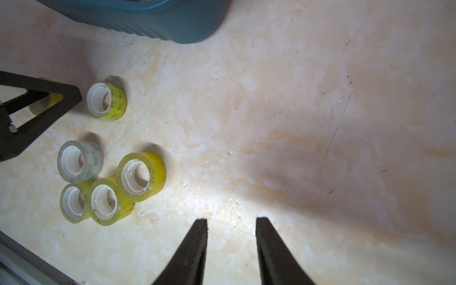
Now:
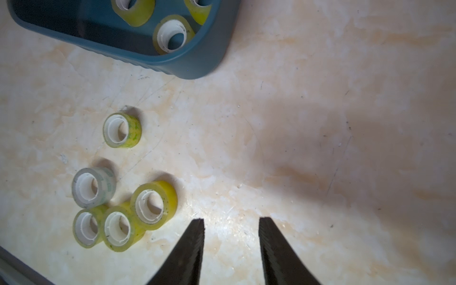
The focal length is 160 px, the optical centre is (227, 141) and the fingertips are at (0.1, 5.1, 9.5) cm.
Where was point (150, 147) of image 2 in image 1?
[137, 117]
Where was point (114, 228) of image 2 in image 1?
[101, 202]
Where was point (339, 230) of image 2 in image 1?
[339, 195]
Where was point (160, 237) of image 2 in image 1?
[149, 211]
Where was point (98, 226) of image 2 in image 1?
[84, 200]
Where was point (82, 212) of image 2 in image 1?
[68, 187]
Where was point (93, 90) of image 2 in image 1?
[77, 62]
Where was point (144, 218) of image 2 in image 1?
[130, 190]
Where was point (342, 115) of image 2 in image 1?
[342, 68]
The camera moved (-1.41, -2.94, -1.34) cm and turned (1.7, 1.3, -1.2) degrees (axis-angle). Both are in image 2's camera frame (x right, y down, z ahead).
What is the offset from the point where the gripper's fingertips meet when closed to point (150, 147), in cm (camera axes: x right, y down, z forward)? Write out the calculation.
In image 1: (137, 117)
Lens distortion: small, but non-square pixels can throw off triangulation
Depth ≈ 20.0 cm
Right of the camera = (x - centre x) · depth / focal length = (150 - 227) · 20.0 / 160 = -9.6 cm
Down from the camera = (y - centre y) · depth / focal length = (147 - 141) · 20.0 / 160 = 0.8 cm
From the fingertips = (right, down, depth) - fingertips = (-9.6, 0.8, 20.0) - (0.1, 5.1, 9.5) = (-9.7, -4.3, 10.5) cm
Would the fingertips close on that exact spot? no
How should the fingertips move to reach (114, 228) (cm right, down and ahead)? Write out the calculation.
In image 1: (101, 202)
Lens distortion: small
With the camera's turn undone = (101, 202) rotated by (-1.7, -1.3, 1.2) degrees = (92, 206)
Parallax in x = 92 - 114 = -22 px
Pixels from centre = 92 - 227 = -135 px
Depth = (focal length · move right - pixels from centre · move ahead) / parallax = (160 · (-1.41) - (-135) · (-1.34)) / (-22) = (-225.6 - 180.9) / (-22) = -406.5 / (-22) = 18.5 cm
Right of the camera ≈ -13.2 cm
Down from the camera ≈ 9.4 cm
From the fingertips = (right, down, depth) - fingertips = (-13.2, 9.4, 18.5) - (0.1, 5.1, 9.5) = (-13.3, 4.3, 9.0) cm
Would the fingertips close on that exact spot? no
